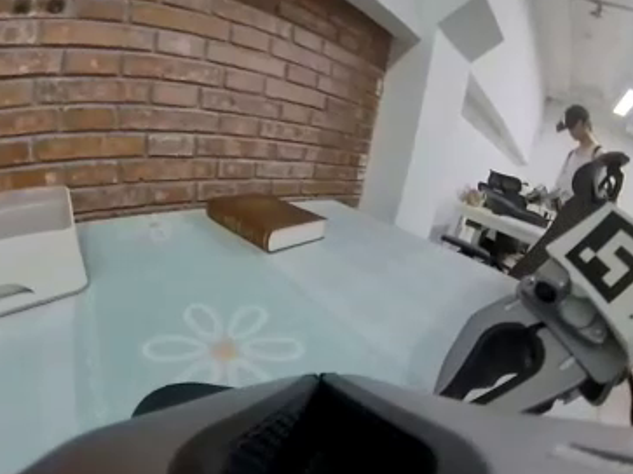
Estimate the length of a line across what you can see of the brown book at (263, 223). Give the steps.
Real span ≈ 21.1 cm
Opposite edges: (218, 223), (323, 223)
Span in the image = 323 - 218 = 105 px
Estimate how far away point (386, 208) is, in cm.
103.7
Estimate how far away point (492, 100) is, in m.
1.428
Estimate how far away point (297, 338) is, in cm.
27.6
